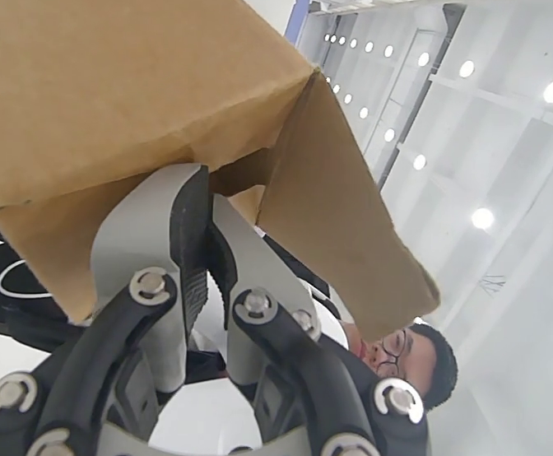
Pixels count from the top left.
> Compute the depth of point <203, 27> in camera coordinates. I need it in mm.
127
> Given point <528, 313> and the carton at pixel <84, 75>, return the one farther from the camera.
point <528, 313>
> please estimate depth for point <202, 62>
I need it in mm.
120
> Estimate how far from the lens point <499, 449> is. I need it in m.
3.71
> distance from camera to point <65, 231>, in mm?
107
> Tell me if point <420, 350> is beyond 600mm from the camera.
yes
